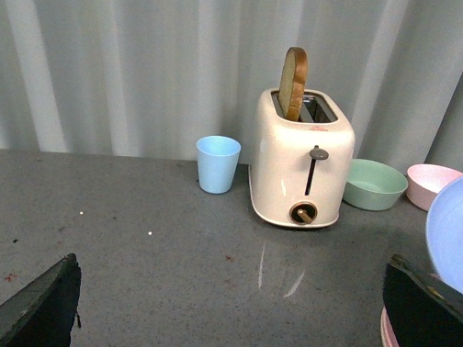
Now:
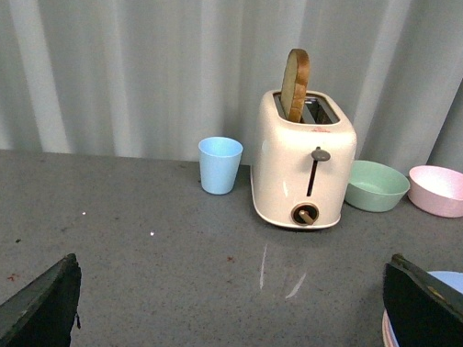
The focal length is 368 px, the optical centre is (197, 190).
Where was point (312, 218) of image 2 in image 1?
[311, 217]
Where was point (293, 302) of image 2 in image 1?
[291, 301]
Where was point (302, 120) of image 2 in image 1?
[300, 119]
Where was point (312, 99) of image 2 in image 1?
[310, 98]
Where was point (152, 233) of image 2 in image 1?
[149, 233]
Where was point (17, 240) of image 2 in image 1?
[15, 241]
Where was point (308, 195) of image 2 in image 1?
[306, 194]
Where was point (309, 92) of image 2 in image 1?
[307, 90]
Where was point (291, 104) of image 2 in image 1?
[289, 102]
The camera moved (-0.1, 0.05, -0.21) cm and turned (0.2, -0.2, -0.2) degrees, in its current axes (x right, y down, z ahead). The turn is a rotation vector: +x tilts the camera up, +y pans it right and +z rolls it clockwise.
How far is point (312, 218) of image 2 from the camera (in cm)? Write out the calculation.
In image 1: (311, 217)
Lens distortion: small
Without the rotation = (311, 217) rotated by (-0.2, 0.2, 0.2) degrees = (312, 219)
Disparity in y = 219 - 218 = 1 px, too small to triangulate
Estimated depth ≈ 53.9 cm
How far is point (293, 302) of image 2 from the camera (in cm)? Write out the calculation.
In image 1: (291, 301)
Lens distortion: small
Without the rotation = (291, 301) rotated by (-0.2, 0.2, 0.2) degrees = (292, 303)
Disparity in x = 292 - 293 = -1 px, too small to triangulate
Estimated depth ≈ 44.8 cm
